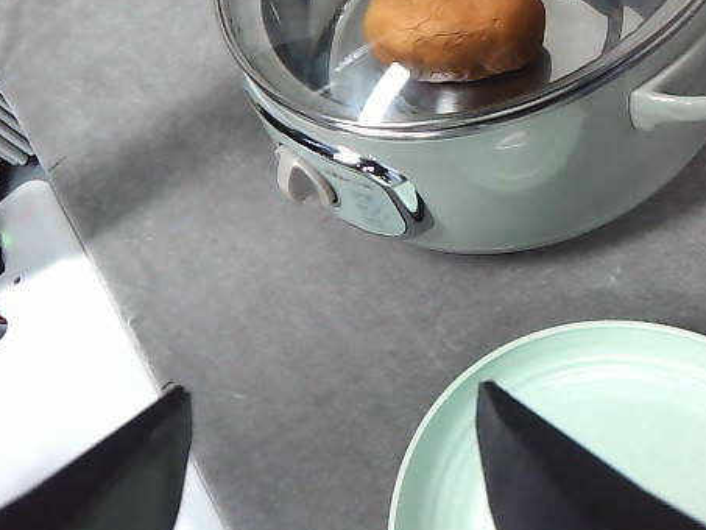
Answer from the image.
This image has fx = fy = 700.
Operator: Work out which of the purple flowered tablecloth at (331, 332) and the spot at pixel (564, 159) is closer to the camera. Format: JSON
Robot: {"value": null}
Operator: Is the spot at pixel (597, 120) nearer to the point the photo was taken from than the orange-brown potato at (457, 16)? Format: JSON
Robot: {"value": true}
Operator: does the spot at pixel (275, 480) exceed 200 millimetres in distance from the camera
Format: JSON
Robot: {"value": true}
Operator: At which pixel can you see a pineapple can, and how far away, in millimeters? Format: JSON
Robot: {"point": null, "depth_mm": null}
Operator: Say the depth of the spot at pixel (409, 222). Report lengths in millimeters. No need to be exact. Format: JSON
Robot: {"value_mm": 339}
